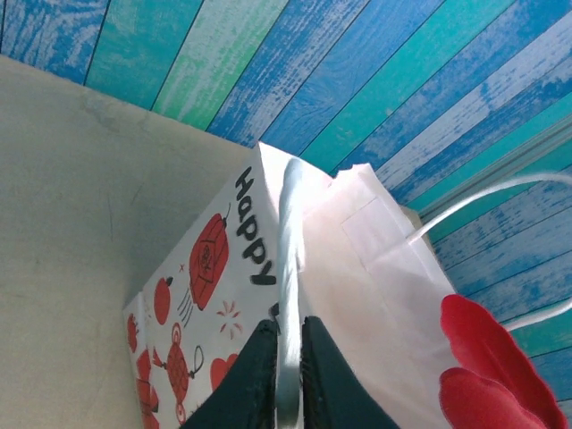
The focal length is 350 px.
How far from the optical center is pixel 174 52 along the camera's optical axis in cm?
48.4

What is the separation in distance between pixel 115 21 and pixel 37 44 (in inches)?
4.14

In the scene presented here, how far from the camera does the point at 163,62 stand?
1.612 feet

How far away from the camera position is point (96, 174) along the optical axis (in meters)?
0.418

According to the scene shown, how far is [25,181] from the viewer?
36.3 cm

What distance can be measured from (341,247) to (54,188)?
322 millimetres

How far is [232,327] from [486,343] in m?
0.141

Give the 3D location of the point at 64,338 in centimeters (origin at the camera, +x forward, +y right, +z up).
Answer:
(31.1, -20.1, -11.1)

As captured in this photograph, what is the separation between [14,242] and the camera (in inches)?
12.90

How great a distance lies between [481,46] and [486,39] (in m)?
0.012

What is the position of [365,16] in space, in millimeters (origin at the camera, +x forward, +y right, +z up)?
(492, 110, 282)

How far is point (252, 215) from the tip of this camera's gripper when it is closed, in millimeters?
96

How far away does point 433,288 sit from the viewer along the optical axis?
229 millimetres

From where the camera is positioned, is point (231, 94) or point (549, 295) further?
point (549, 295)

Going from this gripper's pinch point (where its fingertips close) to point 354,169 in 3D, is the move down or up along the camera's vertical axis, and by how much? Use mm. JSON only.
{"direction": "up", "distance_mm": 65}

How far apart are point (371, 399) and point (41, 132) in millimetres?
477

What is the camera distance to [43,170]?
15.00 inches

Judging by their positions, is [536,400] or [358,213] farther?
[358,213]

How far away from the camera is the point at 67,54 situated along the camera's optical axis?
0.457 meters

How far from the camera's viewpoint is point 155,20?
17.52 inches

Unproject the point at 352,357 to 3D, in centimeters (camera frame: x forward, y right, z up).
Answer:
(25.1, 4.7, -10.3)

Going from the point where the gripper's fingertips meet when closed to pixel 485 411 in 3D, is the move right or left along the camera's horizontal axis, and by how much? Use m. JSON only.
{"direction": "right", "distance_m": 0.076}

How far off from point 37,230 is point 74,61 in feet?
0.841

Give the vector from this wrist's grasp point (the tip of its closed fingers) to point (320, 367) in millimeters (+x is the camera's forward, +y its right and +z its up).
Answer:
(-30, 6, 4)

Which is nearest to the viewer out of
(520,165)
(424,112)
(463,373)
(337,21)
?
(463,373)

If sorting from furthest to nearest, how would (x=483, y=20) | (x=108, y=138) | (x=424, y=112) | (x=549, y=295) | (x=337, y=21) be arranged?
(x=549, y=295)
(x=424, y=112)
(x=483, y=20)
(x=337, y=21)
(x=108, y=138)

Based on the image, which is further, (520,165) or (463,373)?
(520,165)
